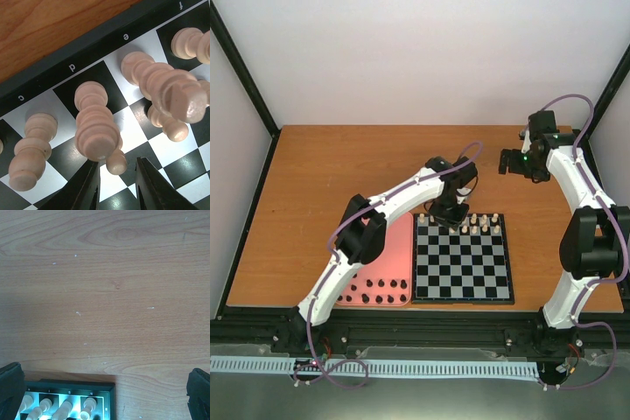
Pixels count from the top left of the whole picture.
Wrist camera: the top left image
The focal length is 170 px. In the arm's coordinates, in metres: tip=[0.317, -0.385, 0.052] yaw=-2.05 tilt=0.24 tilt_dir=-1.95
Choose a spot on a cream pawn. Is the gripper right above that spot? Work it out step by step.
Cream pawn: at (117, 162)
Where the gripper would land: (111, 145)
Error right in the picture ~ -0.003 m
Error up in the picture ~ 0.015 m (measured in the arm's xy plane; from this camera angle, the point appears below the landing spot)
Picture right, in the arm's axes = (cos(yaw), sin(yaw)) = (cos(-2.05), sin(-2.05)) = (-0.461, -0.887)
Picture up, in the arm's axes = (-sin(yaw), cos(yaw)) = (0.887, -0.461)
Move = error right * picture right + error up * picture up = -0.003 * (-0.461, -0.887) + 0.015 * (0.887, -0.461) = (0.015, -0.004) m
New position = tip + move = (0.317, -0.385) + (0.015, -0.004) = (0.332, -0.389) m
Distance to move = sqrt(0.015**2 + (-0.004)**2) = 0.016 m
Lined up (within 0.02 m)? 0.016 < 0.02, so yes
